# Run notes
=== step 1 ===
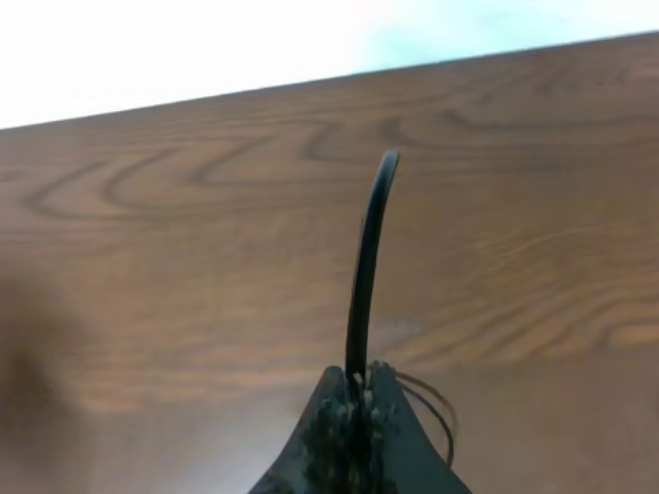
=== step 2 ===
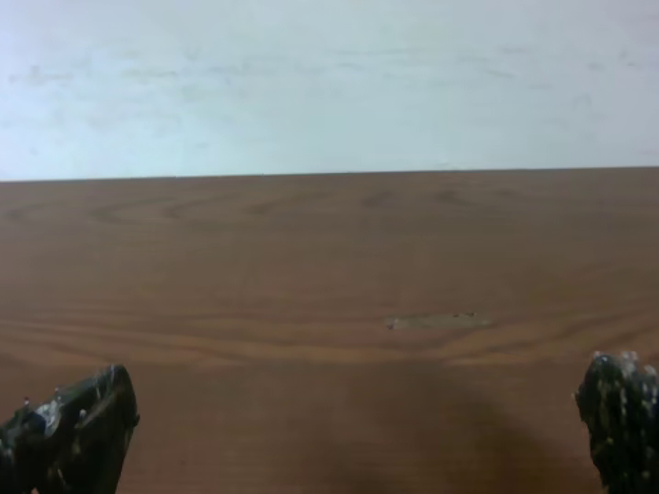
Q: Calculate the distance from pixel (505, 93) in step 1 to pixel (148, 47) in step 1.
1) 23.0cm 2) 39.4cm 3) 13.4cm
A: 2
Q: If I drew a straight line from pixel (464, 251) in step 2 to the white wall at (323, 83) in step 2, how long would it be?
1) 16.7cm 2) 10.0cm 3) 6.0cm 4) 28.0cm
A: 4
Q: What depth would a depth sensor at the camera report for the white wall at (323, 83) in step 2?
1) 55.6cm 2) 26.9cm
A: 1
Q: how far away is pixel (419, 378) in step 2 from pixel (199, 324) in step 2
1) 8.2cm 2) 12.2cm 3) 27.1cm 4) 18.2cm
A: 4
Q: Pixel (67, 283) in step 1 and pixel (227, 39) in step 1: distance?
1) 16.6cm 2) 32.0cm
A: 2
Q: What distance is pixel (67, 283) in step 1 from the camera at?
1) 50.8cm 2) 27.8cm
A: 1
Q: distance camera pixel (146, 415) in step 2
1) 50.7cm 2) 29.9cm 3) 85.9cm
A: 2
